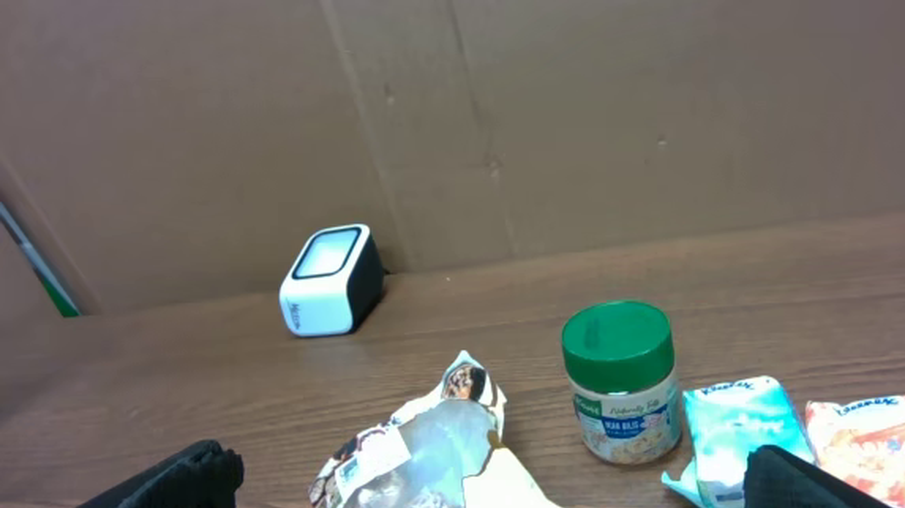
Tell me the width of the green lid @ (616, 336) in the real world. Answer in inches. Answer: 2.4 in
